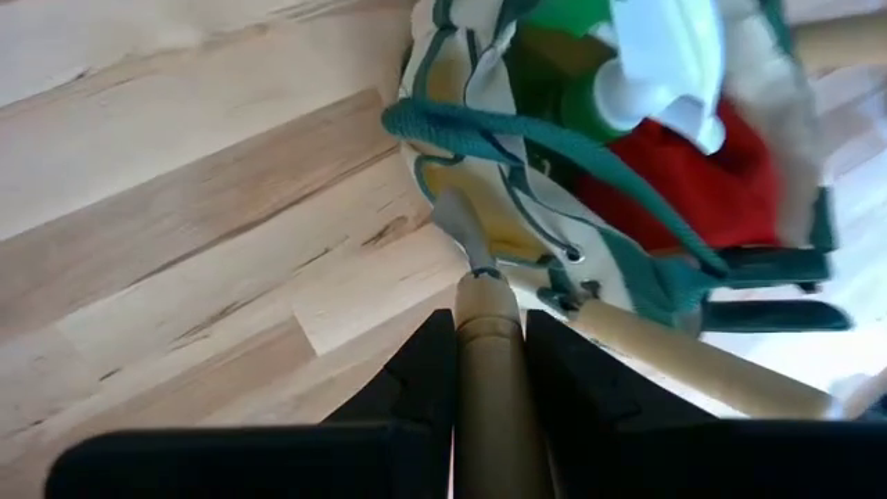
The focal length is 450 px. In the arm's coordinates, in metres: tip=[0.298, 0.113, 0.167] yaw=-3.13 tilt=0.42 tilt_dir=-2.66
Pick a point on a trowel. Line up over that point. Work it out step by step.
Trowel: at (485, 300)
Going straight down, the gripper lands at: (360, 232)
Gap right in the image ≈ -0.005 m (measured in the arm's xy plane; from this camera angle, the point appears right of the landing spot)
Gap up in the image ≈ 0.008 m (measured in the arm's xy plane; from this camera angle, the point appears below the landing spot)
Image right, in the arm's axes = (cos(yaw), sin(yaw)) = (cos(-3.13), sin(-3.13)) = (-1.000, -0.012)
Image up, in the arm's axes = (-sin(yaw), cos(yaw)) = (0.012, -1.000)
Move = gap right × image right + gap up × image up = -0.005 × (-1.000, -0.012) + 0.008 × (0.012, -1.000) = (0.005, -0.008) m
New position = tip + move = (0.298, 0.113) + (0.005, -0.008) = (0.303, 0.105) m
Distance to move = √(0.005² + (-0.008)²) = 0.009 m
Lined up already (within 0.02 m)? 0.009 < 0.02, so yes
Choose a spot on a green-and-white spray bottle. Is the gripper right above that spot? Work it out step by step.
Green-and-white spray bottle: at (652, 63)
Going straight down, the gripper lands at: (360, 232)
Gap right in the image ≈ 0.072 m
Gap up in the image ≈ 0.073 m
Image right, in the arm's axes = (cos(yaw), sin(yaw)) = (cos(-3.13), sin(-3.13)) = (-1.000, -0.012)
Image up, in the arm's axes = (-sin(yaw), cos(yaw)) = (0.012, -1.000)
Move = gap right × image right + gap up × image up = 0.072 × (-1.000, -0.012) + 0.073 × (0.012, -1.000) = (-0.071, -0.074) m
New position = tip + move = (0.298, 0.113) + (-0.071, -0.074) = (0.227, 0.039) m
Distance to move = √((-0.071)² + (-0.074)²) = 0.103 m
Lined up (within 0.02 m)? 0.103 ≥ 0.02, so no
